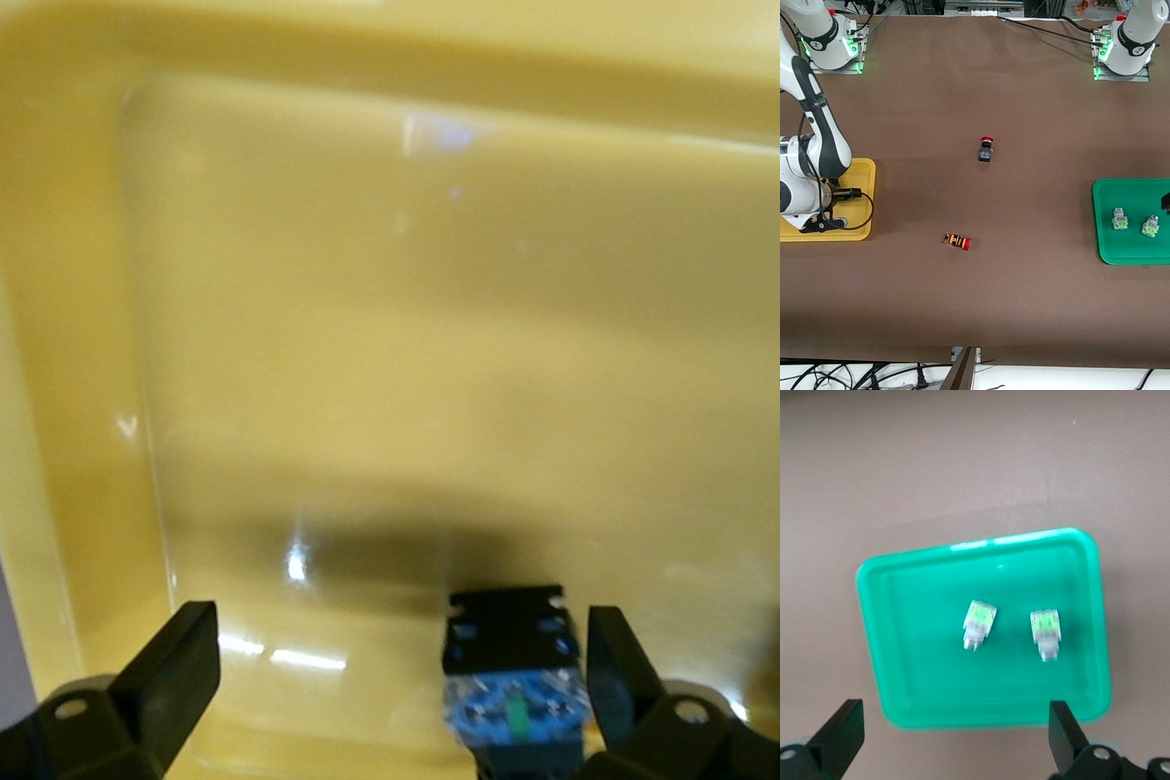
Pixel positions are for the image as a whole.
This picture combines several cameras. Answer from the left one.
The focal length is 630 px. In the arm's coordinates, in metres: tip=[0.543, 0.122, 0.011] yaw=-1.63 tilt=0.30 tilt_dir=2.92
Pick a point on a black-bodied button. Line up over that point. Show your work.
Black-bodied button: pixel (510, 667)
Where the gripper would land: (414, 583)
Error right in the image ≈ 0.025 m
Error up in the image ≈ -0.004 m
Image right, in the arm's axes = (cos(yaw), sin(yaw)) = (cos(-1.63), sin(-1.63)) = (-0.059, -0.998)
Image up, in the arm's axes = (-sin(yaw), cos(yaw)) = (0.998, -0.059)
Move = error right × image right + error up × image up = 0.025 × (-0.059, -0.998) + (-0.004) × (0.998, -0.059) = (-0.005, -0.025) m
Goal = tip + move = (0.543, 0.122) + (-0.005, -0.025) = (0.538, 0.097) m
Distance to move = √((-0.005)² + (-0.025)²) = 0.025 m
Lined up to begin with (within 0.02 m)? 0.025 ≥ 0.02, so no
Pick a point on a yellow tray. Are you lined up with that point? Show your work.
Yellow tray: pixel (414, 323)
Where the gripper would land: (414, 583)
Error right in the image ≈ 0.002 m
Error up in the image ≈ 0.076 m
Image right, in the arm's axes = (cos(yaw), sin(yaw)) = (cos(-1.63), sin(-1.63)) = (-0.059, -0.998)
Image up, in the arm's axes = (-sin(yaw), cos(yaw)) = (0.998, -0.059)
Move = error right × image right + error up × image up = 0.002 × (-0.059, -0.998) + 0.076 × (0.998, -0.059) = (0.076, -0.006) m
Goal = tip + move = (0.543, 0.122) + (0.076, -0.006) = (0.619, 0.116) m
Distance to move = √(0.076² + (-0.006)²) = 0.076 m
Lined up (within 0.02 m)? 0.076 ≥ 0.02, so no
